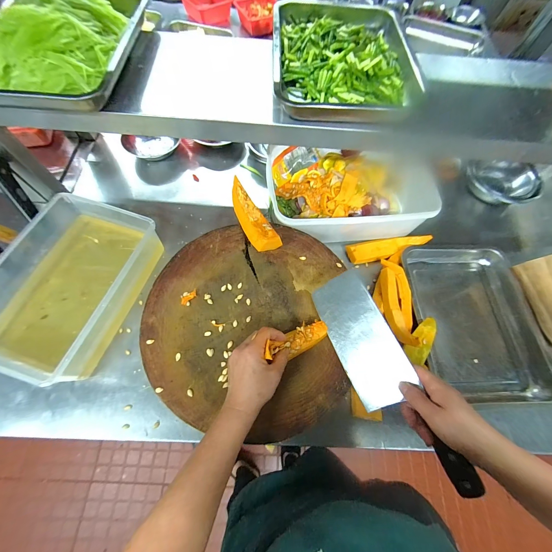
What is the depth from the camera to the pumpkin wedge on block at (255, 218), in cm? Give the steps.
Opposite edges: (233, 177), (282, 245)
Real size parallel to the image plane ~ 16.9 cm
Size in pixels = sqrt((282 - 233)**2 + (245 - 177)**2) = 84 px
Focal length ~ 250 px
Distance from the camera = focal length * real size / size in pixels = 250 * 16.9 / 84 = 50.3 cm
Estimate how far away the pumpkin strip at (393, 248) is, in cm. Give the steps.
Opposite edges: (346, 254), (433, 238)
Real size parallel to the image plane ~ 21.3 cm
Size in pixels = sqrt((433 - 346)**2 + (254 - 238)**2) = 88 px
Distance from the camera = focal length * real size / size in pixels = 250 * 21.3 / 88 = 60.5 cm
